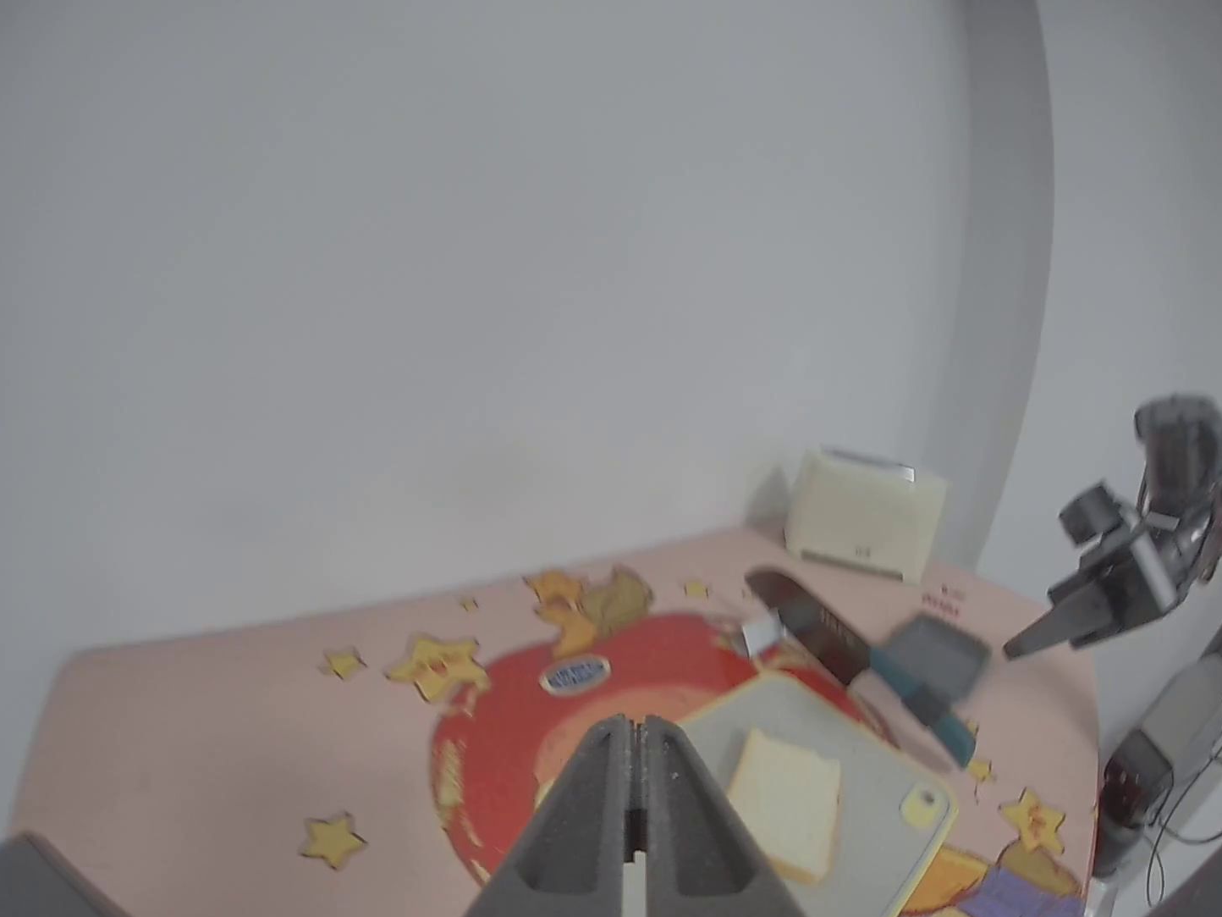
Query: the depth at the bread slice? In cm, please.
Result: roughly 24.3cm
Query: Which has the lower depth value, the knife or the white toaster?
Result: the knife
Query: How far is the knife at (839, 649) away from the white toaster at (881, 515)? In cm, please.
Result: roughly 31.9cm
